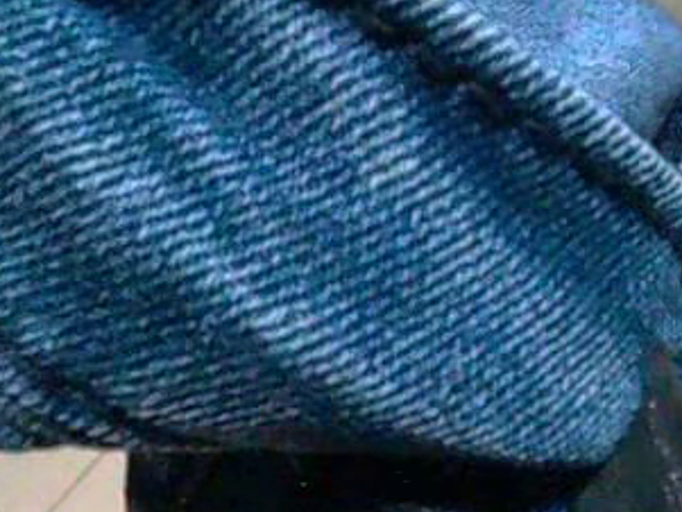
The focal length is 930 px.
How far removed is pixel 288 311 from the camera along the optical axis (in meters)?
0.056

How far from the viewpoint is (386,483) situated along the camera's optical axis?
6.0 cm

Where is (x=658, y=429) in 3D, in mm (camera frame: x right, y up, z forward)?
(23, -12, 64)

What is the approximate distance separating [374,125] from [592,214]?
0.053 ft

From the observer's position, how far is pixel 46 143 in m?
0.056

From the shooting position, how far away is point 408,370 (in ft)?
0.188

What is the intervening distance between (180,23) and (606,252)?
0.032m

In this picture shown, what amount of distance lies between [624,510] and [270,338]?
0.026 meters

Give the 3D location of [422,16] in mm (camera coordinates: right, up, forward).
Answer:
(5, 14, 55)

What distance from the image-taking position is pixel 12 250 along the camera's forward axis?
2.25 inches

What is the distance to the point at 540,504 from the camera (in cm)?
6.5

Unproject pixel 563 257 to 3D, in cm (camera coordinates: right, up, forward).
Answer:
(1.5, 0.0, 6.0)

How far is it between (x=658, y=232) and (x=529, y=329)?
0.042 feet

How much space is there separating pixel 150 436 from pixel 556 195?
0.099 feet

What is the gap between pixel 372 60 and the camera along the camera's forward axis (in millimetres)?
56

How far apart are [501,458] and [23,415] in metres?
0.031

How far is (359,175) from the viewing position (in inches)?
2.21

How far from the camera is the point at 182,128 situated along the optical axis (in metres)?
0.057
